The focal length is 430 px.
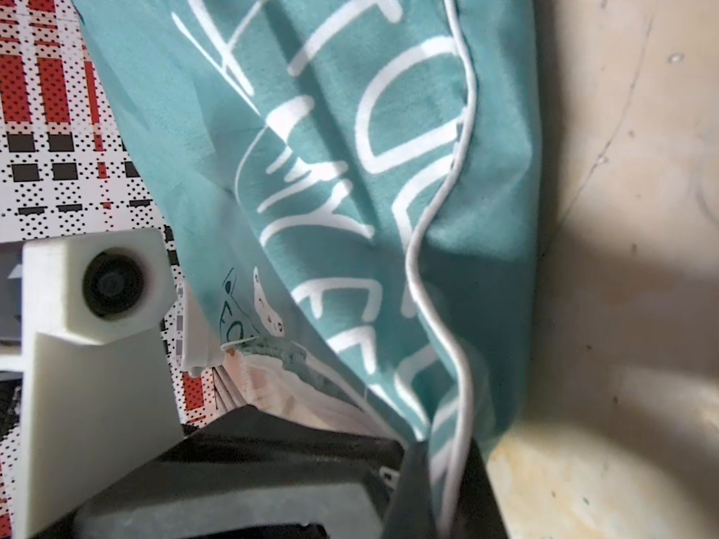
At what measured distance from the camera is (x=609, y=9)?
75 millimetres

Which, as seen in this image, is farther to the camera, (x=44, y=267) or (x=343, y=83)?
(x=44, y=267)

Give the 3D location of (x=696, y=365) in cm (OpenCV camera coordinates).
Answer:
(6.3, 1.7, 7.3)

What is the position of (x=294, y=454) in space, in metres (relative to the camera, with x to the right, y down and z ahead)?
(-0.018, 0.051, 0.141)

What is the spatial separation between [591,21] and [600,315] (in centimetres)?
5.8

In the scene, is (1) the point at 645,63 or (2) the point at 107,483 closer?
(1) the point at 645,63

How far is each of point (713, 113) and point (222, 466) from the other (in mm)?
140

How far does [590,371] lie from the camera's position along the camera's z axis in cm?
9.5

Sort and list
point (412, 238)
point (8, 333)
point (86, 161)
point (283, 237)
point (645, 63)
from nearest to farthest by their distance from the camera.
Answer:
point (645, 63), point (412, 238), point (283, 237), point (8, 333), point (86, 161)

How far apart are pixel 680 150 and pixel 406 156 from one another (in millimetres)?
61

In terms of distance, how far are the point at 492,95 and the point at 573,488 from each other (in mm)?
92

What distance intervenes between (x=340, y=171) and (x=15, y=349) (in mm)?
119

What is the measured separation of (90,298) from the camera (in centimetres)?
15.5

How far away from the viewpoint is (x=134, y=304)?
0.550 ft

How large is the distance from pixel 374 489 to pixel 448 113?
0.088m

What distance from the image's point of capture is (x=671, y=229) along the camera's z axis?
7.3cm

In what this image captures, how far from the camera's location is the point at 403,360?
11.0 cm

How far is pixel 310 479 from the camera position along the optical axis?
11.6 centimetres

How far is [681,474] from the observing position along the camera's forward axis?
7.9 centimetres

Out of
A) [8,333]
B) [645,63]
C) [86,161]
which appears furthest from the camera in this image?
[86,161]

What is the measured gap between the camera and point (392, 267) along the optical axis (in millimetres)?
119

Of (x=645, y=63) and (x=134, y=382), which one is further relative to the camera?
(x=134, y=382)

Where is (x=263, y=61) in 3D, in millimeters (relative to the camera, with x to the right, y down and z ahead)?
(-25, -53, 119)
